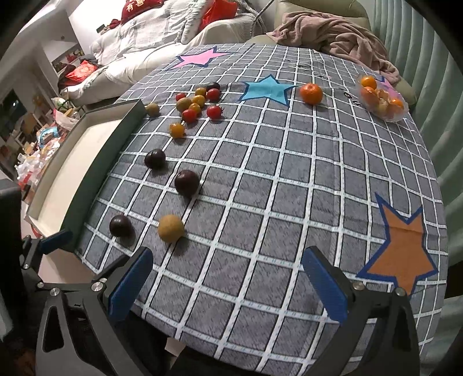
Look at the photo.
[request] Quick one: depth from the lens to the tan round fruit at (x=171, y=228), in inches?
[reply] 6.1 inches
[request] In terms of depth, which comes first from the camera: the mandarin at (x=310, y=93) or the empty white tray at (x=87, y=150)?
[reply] The mandarin
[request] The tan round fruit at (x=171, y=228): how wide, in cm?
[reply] 2.7 centimetres
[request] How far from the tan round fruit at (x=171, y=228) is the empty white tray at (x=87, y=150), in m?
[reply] 0.291 metres
